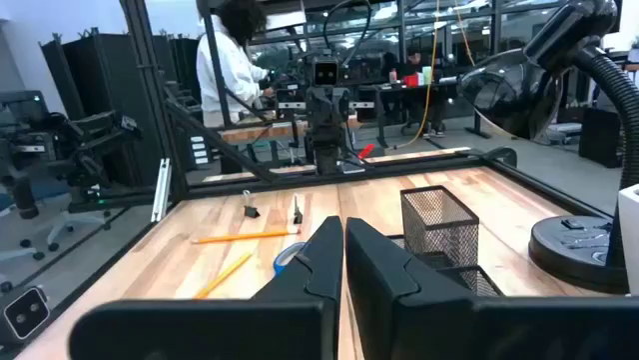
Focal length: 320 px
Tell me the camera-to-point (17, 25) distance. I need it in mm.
about 3464 millimetres
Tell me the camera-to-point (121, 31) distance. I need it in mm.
about 3638 millimetres
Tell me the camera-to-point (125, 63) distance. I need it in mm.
about 3064 millimetres
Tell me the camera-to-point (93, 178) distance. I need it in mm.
about 811 millimetres
